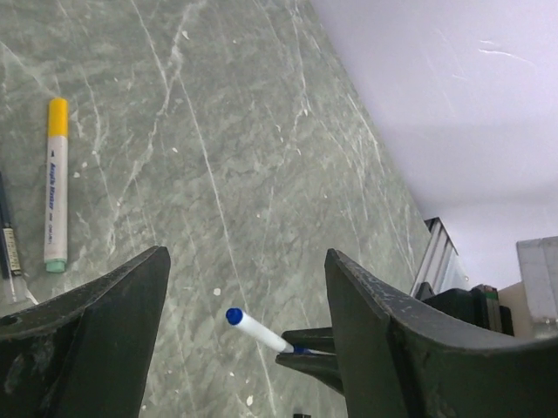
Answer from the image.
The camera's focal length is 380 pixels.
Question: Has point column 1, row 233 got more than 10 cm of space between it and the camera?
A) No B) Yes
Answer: B) Yes

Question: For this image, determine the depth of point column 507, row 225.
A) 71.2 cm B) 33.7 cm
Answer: A) 71.2 cm

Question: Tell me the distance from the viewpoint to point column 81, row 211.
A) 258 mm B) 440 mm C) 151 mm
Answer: A) 258 mm

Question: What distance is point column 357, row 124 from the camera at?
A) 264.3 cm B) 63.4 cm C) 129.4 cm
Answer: B) 63.4 cm

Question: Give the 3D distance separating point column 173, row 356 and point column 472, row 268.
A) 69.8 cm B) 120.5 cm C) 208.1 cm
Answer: A) 69.8 cm

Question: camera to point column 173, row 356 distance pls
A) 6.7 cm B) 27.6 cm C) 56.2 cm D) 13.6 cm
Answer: B) 27.6 cm

